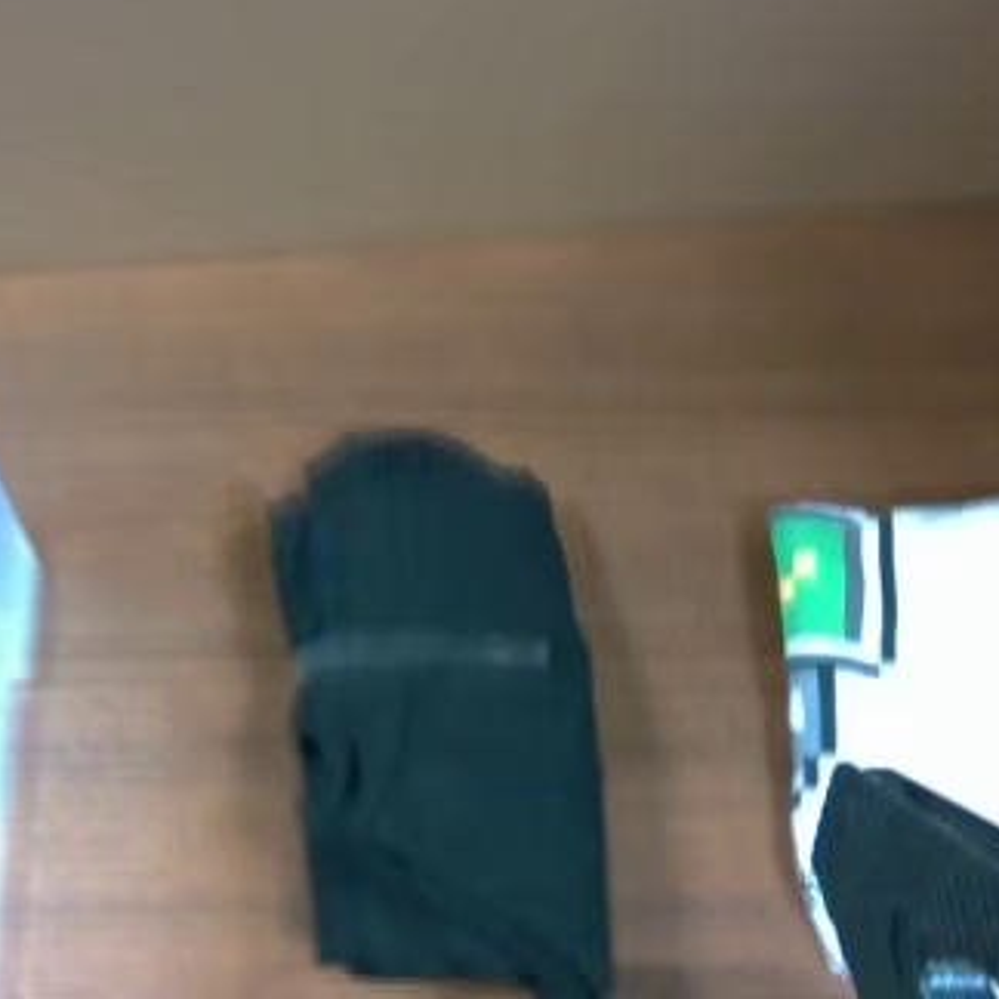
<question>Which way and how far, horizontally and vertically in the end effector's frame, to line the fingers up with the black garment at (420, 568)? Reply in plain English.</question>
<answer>Aligning the claw with the black garment at (420, 568) in the gripper frame takes 22 mm right and 137 mm down.</answer>
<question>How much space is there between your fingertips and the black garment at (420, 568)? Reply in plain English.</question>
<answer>The black garment at (420, 568) sits 298 mm from the gripper's fingertips.</answer>
